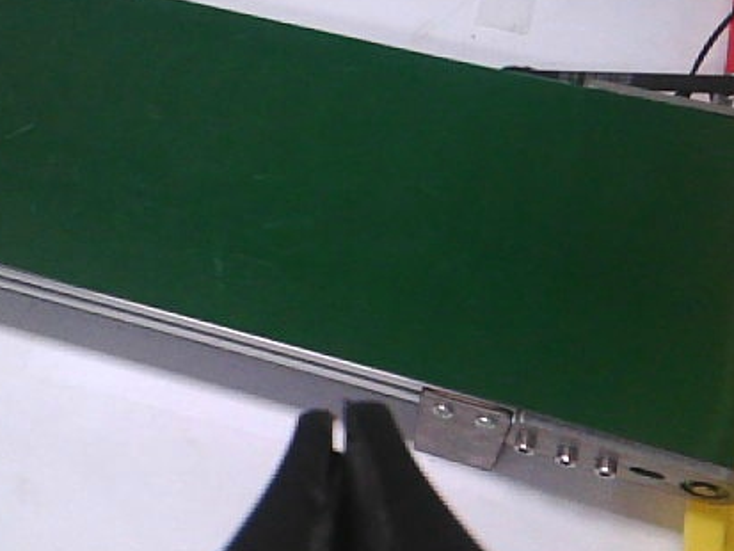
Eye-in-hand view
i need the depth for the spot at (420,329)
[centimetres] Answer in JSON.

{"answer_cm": 32.5}

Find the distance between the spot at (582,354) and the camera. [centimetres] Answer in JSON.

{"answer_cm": 32.1}

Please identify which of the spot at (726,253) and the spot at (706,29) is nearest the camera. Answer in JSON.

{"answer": "spot at (726,253)"}

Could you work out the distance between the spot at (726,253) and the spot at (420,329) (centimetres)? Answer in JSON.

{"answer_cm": 12.1}

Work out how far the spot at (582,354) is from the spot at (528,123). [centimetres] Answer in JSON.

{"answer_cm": 10.3}

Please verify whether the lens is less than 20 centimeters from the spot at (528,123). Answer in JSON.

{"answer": false}

